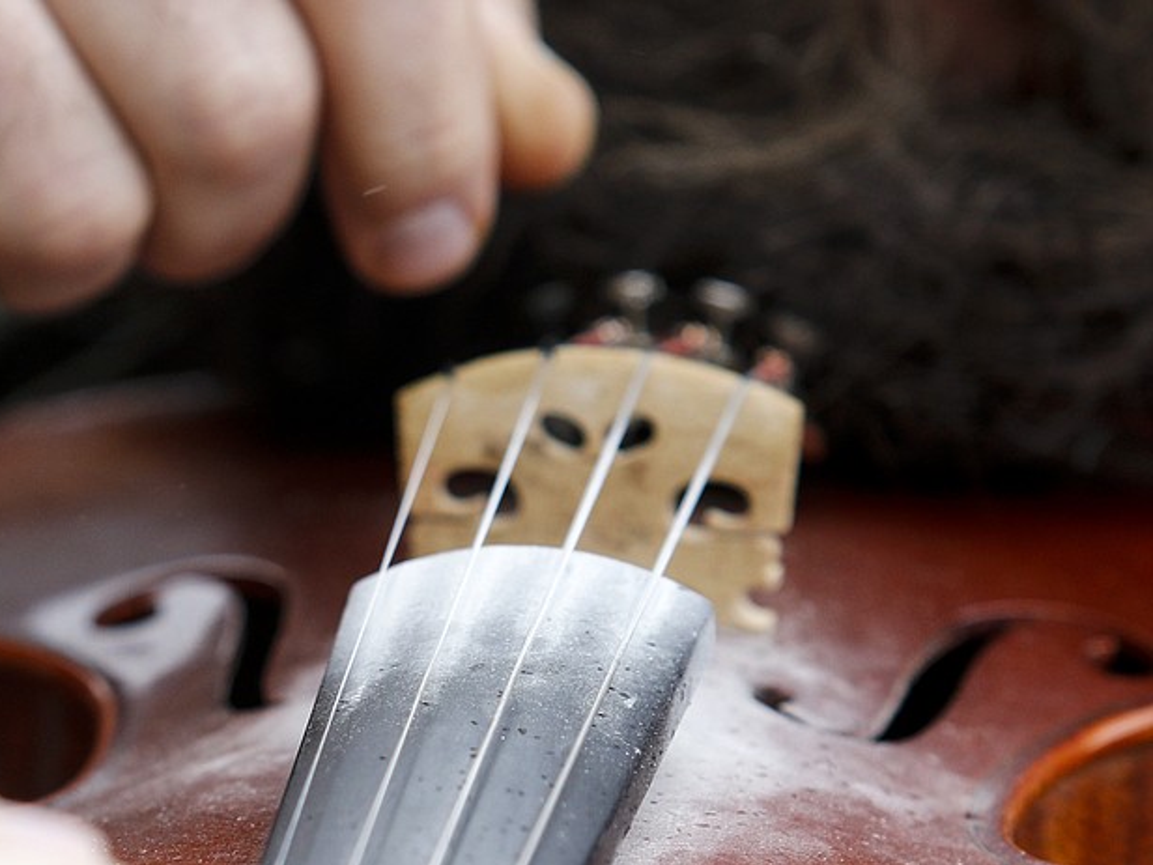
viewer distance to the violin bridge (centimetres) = 24.6
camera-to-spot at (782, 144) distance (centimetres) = 30.4
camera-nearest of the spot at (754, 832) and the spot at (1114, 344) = spot at (754, 832)
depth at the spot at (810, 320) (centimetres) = 29.3
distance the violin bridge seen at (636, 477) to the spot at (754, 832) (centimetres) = 5.5
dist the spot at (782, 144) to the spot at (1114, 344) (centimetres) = 4.9
